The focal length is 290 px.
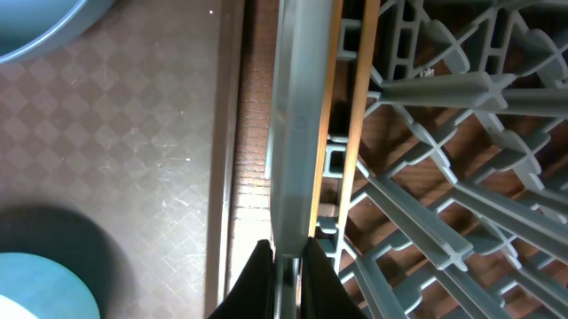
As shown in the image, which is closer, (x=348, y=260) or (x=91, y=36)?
(x=91, y=36)

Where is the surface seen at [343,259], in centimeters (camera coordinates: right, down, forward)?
(4.2, 6.8, 19.3)

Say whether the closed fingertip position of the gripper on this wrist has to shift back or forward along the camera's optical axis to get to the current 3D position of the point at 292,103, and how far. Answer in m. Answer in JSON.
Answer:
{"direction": "back", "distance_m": 0.021}

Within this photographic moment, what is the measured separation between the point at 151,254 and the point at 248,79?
0.435 feet

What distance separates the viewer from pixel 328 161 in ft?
0.546

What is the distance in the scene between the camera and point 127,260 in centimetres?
19.3

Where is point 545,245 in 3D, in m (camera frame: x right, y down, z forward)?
(0.104, 0.035, 0.113)

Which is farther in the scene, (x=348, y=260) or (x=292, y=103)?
(x=348, y=260)

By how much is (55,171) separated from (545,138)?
11.40 inches

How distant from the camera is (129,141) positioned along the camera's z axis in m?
0.176

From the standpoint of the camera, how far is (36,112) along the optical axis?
0.171 meters

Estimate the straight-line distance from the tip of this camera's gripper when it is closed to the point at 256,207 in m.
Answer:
0.092

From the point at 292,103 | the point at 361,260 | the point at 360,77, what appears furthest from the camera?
the point at 361,260

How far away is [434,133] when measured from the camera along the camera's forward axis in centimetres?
16.7

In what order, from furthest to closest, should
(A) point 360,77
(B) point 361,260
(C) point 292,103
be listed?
(B) point 361,260, (A) point 360,77, (C) point 292,103

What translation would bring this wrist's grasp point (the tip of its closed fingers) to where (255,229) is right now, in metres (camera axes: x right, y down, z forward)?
(-0.017, 0.012, 0.094)

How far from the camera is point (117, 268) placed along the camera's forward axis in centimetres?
19.4

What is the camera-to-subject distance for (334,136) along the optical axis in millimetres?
163

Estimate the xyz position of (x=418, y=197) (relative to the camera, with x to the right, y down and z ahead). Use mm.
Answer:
(90, 26, 189)

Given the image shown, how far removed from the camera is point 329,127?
172 mm

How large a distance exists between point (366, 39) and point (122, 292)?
0.223 m

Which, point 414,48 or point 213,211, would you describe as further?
point 213,211

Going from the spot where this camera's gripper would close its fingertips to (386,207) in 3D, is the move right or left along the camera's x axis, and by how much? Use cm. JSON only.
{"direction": "right", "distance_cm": 5.2}

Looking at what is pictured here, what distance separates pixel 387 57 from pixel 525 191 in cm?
12.9

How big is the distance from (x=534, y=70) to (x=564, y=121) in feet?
0.179

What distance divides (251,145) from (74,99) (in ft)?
0.356

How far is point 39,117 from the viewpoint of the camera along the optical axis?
17.2 centimetres
